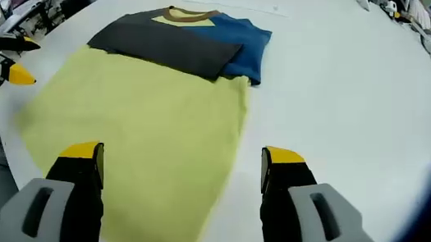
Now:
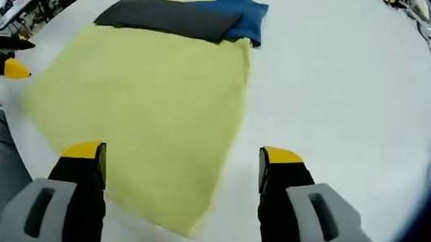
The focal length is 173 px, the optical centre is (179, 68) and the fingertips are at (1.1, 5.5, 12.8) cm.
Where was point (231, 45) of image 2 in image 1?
[228, 84]
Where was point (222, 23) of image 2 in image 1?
[219, 56]
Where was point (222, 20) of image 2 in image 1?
[221, 53]
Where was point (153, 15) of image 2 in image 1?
[147, 41]
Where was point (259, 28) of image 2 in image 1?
[260, 62]
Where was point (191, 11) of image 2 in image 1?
[188, 40]
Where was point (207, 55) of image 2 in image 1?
[202, 94]
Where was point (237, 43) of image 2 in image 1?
[234, 81]
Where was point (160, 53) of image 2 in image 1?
[152, 90]
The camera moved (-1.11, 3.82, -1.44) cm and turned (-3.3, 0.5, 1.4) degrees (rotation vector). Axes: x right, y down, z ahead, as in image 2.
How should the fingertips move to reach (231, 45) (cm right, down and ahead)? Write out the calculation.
Match in image 1: (228, 84)
Lens distortion: small
Corrected for the turn = (228, 84) rotated by (3.3, -0.5, -1.4) degrees = (226, 73)
Parallax in y = 73 - 45 = 28 px
Pixels from centre = 73 - 68 = 5 px
Depth = (focal length · move down - pixels from centre · move ahead) / parallax = (173 · 3.82 - 5 · (-1.44)) / 28 = (660.86 - (-7.2)) / 28 = 668.06 / 28 = 23.9 cm
Right of the camera ≈ 7.5 cm
Down from the camera ≈ -3.3 cm
From the fingertips = (right, down, depth) - fingertips = (7.5, -3.3, 23.9) - (1.1, 5.5, 12.8) = (6.4, -8.8, 11.1) cm
Between the fingers? no
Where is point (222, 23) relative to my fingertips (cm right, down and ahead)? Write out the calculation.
Match in image 1: (219, 56)
Lens distortion: too large to triangulate
Depth by eye ≈ 26.7 cm
Right of the camera ≈ 6.9 cm
Down from the camera ≈ -7.3 cm
From the fingertips = (right, down, depth) - fingertips = (6.9, -7.3, 26.7) - (1.1, 5.5, 12.8) = (5.8, -12.8, 13.9) cm
Between the fingers? no
